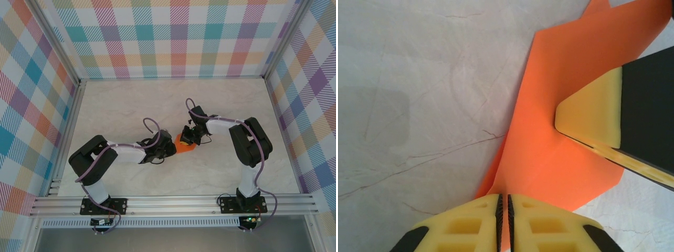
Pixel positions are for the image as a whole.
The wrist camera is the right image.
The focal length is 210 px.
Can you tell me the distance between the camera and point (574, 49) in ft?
0.39

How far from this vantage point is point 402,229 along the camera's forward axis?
0.07 meters

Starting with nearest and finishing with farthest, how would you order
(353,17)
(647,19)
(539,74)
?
(353,17), (539,74), (647,19)

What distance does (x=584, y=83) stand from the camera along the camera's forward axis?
125mm

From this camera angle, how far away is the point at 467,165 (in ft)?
0.29

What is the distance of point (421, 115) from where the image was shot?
78 millimetres

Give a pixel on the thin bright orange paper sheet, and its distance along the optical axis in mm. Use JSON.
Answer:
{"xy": [548, 158], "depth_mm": 114}

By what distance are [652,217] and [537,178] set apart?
15.8cm

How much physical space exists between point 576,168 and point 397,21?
0.12 m

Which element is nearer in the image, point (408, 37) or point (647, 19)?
point (408, 37)

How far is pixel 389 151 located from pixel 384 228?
0.03 m

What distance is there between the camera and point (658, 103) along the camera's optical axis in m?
0.08

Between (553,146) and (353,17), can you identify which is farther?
(553,146)

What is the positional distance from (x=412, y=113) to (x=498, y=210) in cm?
4.7

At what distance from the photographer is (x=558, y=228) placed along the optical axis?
0.07 metres

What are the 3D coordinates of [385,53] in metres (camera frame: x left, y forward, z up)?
(0.040, 0.070, 0.025)

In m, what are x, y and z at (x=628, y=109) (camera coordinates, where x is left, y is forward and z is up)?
(-0.050, 0.080, 0.007)

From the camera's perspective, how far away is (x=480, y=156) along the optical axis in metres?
0.09
